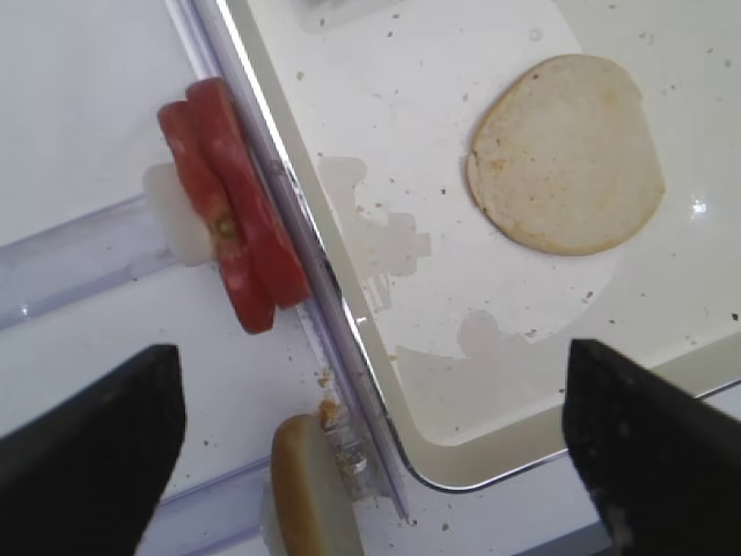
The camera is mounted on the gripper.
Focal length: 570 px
Measured from the fingertips, the tray at x=461, y=317 is 0.159 m away.
